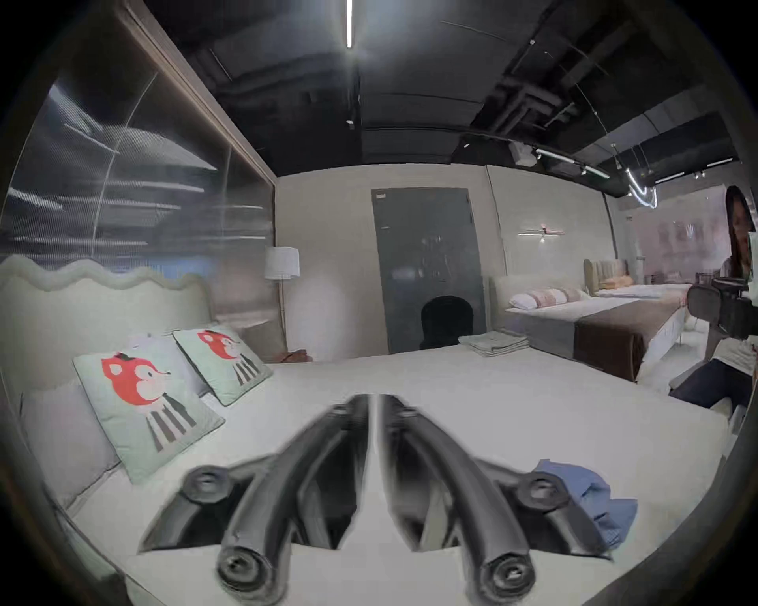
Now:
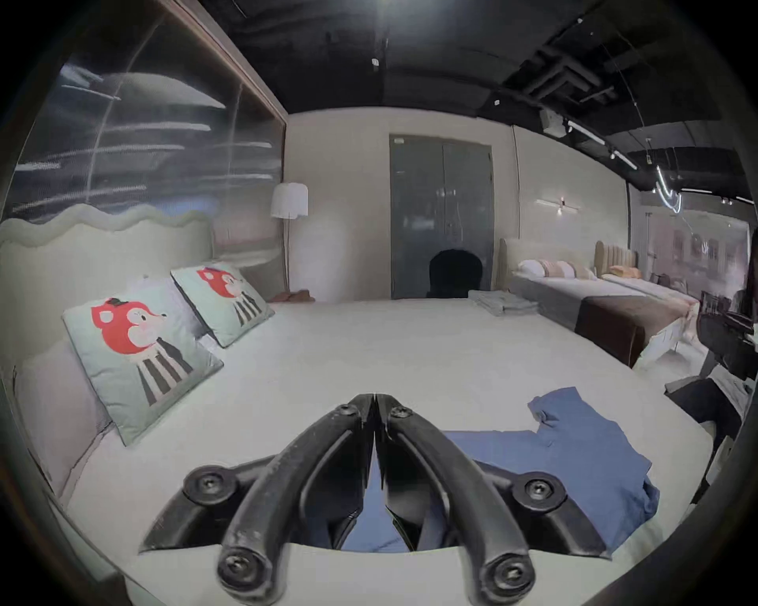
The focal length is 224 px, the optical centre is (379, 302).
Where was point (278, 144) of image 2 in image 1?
[268, 207]
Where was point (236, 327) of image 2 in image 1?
[236, 387]
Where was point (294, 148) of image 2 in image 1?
[284, 211]
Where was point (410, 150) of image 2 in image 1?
[393, 203]
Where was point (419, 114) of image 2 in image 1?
[397, 168]
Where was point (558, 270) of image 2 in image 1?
[549, 298]
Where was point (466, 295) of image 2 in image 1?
[456, 341]
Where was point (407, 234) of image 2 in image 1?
[397, 287]
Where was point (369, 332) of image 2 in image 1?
[362, 387]
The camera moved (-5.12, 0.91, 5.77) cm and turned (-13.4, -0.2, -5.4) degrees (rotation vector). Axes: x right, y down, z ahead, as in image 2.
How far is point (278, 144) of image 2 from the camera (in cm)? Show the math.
Match in image 1: (268, 207)
Lens distortion: too large to triangulate
Depth by eye ~ 220.8 cm
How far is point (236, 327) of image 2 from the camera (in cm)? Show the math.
Match in image 1: (236, 387)
Lens distortion: too large to triangulate
Depth by eye ~ 78.2 cm
